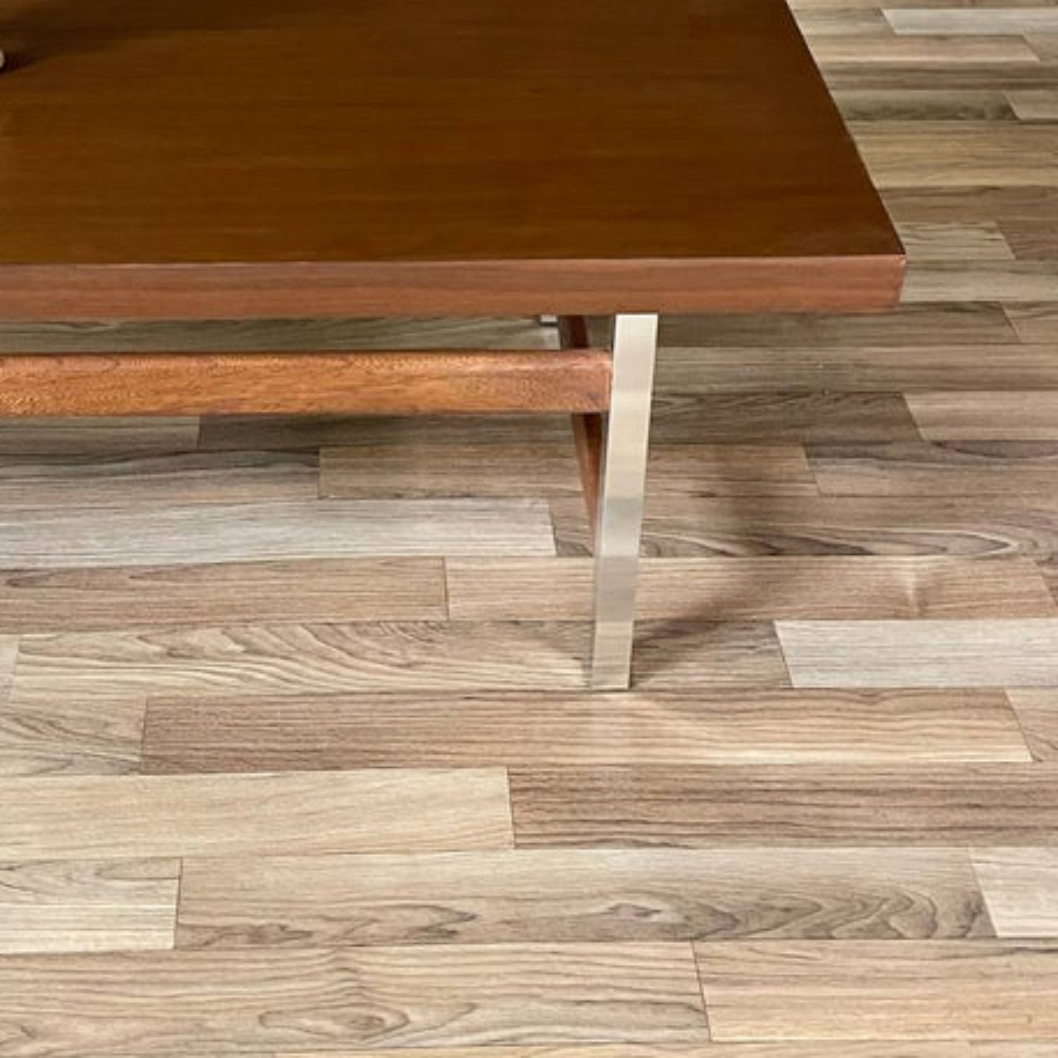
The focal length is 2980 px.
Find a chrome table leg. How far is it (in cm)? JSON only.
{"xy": [623, 498], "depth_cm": 264.7}
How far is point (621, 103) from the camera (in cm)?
271.6
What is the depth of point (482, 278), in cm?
247.2
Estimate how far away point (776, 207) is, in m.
2.54
